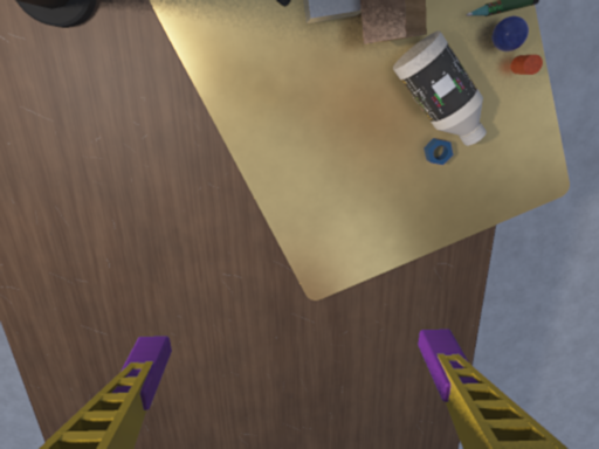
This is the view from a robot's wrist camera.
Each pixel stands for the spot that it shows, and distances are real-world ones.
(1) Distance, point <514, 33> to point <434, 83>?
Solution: 11 cm.
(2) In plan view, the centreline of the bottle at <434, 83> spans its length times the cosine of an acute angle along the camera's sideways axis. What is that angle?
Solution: 49°.
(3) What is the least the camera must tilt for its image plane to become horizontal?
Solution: 22°.
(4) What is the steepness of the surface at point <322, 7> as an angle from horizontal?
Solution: 0°.
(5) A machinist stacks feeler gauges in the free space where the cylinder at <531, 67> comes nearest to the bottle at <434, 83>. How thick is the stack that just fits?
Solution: 6 cm.
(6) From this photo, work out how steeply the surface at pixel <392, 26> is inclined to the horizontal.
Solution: 33°.
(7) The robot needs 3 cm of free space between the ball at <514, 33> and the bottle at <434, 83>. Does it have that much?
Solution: Yep.
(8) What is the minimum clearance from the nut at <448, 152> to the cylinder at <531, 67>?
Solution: 12 cm.
